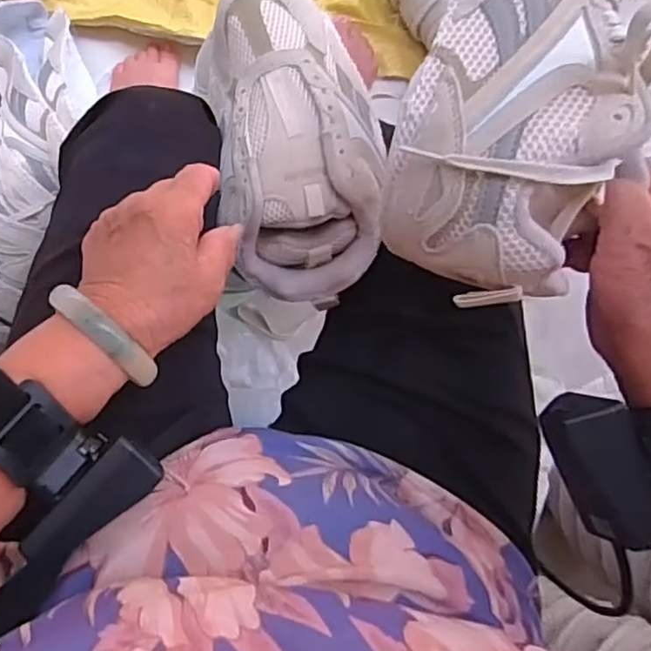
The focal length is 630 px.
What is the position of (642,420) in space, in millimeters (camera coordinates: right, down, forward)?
(142, 40, 348)

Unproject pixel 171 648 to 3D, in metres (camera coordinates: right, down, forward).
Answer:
(-0.057, 0.110, 0.224)

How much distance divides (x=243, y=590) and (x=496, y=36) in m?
0.267

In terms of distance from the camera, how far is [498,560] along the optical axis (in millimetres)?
424

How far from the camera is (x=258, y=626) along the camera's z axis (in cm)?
24.7

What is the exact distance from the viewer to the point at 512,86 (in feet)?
0.963

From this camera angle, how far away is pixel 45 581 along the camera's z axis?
29.5cm

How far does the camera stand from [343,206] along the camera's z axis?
1.339 feet

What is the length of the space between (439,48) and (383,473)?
0.245 m

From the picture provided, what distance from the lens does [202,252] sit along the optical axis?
32.4 centimetres

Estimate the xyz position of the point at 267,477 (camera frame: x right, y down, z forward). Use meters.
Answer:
(-0.037, 0.079, 0.350)

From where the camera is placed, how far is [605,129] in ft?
0.957

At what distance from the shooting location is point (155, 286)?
11.33 inches

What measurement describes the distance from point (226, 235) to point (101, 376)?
4.31 inches

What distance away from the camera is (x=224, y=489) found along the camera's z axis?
1.092ft

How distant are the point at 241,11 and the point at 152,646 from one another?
38.3 centimetres
